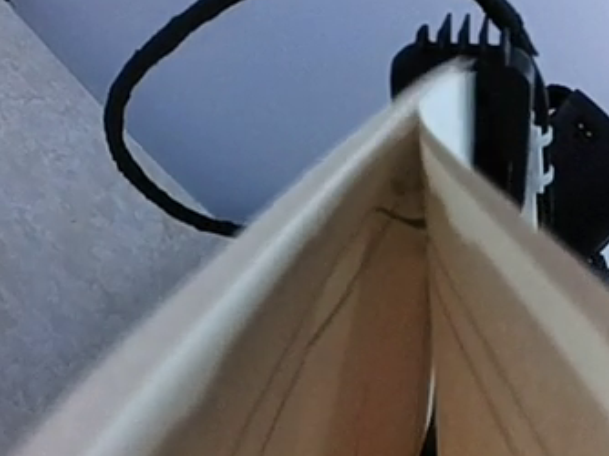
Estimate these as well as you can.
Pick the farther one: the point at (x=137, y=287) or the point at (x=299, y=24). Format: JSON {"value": "point at (x=299, y=24)"}
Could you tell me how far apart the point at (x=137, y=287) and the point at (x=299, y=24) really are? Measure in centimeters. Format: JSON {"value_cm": 35.2}
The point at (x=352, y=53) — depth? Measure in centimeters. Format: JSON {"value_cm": 69.7}
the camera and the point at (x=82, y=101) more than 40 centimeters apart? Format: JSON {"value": true}
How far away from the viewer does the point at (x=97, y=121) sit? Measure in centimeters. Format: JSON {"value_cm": 68.4}
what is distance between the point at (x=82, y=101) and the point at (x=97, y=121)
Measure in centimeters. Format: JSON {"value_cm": 3.3}
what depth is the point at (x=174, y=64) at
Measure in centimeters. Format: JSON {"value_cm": 76.2}
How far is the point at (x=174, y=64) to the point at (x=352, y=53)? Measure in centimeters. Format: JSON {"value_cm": 22.3}
